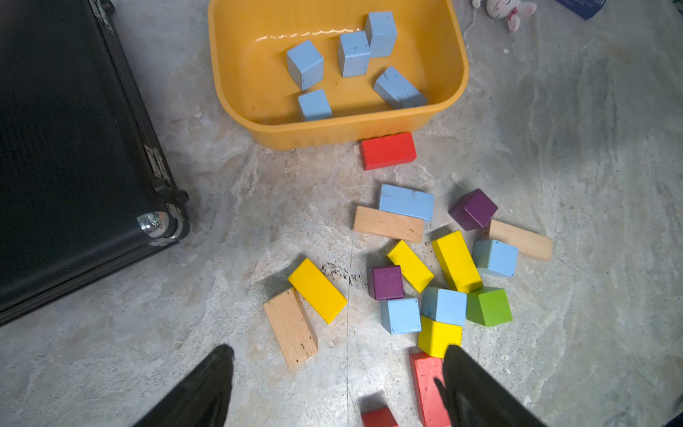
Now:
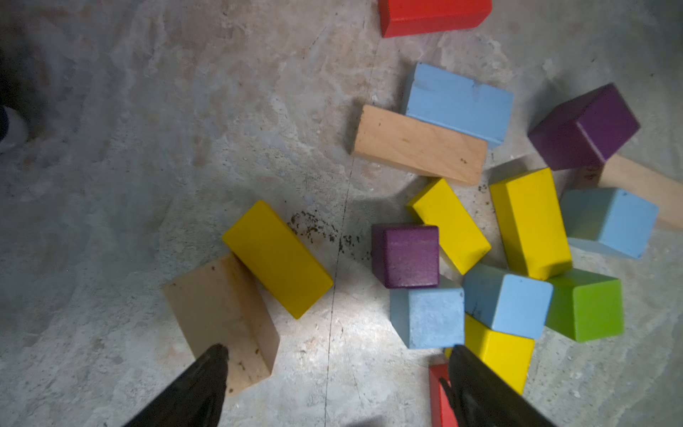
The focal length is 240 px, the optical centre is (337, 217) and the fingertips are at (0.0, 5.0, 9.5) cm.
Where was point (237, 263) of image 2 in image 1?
[296, 292]
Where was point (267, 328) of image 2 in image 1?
[312, 329]
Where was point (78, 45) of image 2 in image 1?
[215, 187]
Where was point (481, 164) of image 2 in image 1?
[421, 231]
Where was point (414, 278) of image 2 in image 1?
[390, 293]
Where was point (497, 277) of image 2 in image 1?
[435, 291]
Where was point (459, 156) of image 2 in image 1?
[409, 228]
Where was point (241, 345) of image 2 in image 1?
[302, 334]
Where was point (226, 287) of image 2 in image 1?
[294, 302]
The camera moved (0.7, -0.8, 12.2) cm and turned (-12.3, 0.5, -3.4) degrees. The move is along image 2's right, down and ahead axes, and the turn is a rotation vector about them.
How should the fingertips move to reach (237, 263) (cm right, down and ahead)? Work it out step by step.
Same point in image 1: (296, 292)
Lens distortion: small
Without the rotation = (296, 292) rotated by (12.3, -0.5, 3.4) degrees = (293, 236)
Disparity in x = 293 - 237 = 56 px
Pixels from centre = 293 - 337 = -44 px
Depth = (focal length * move right - pixels from centre * move ahead) / disparity = (240 * 0.7 - (-44) * 12.2) / 56 = (168 - (-536.8)) / 56 = 704.8 / 56 = 12.6 cm
Right of the camera = (x - centre x) * depth / focal length = (237 - 337) * 12.6 / 240 = -5.2 cm
Down from the camera = (y - centre y) * depth / focal length = (263 - 217) * 12.6 / 240 = 2.4 cm
Offset = (right, down, depth) - fingertips = (-5.2, 2.4, 12.6) - (0.0, 5.0, 9.5) = (-5.2, -2.6, 3.1) cm
Would closing now pinch that exact spot? no
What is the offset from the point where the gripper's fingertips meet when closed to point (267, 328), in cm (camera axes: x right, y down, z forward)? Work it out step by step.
Same point in image 1: (312, 329)
Lens distortion: small, but non-square pixels can throw off triangulation
Estimated depth ≈ 13.5 cm
Right of the camera ≈ -3.9 cm
Down from the camera ≈ 5.9 cm
Offset = (right, down, depth) - fingertips = (-3.9, 5.9, 13.5) - (0.0, 5.0, 9.5) = (-3.9, 0.9, 4.0) cm
Would closing now pinch that exact spot? no
